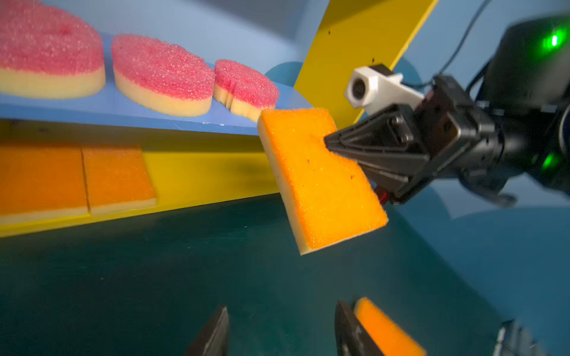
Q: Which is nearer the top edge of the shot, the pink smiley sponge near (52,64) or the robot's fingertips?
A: the pink smiley sponge near (52,64)
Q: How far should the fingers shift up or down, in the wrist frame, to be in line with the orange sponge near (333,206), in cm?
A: up by 1.4
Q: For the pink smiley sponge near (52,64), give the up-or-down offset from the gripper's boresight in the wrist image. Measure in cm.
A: up by 10.2
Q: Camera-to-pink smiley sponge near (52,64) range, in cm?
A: 14.8
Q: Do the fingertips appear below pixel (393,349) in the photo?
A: no
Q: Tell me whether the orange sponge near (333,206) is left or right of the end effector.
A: right
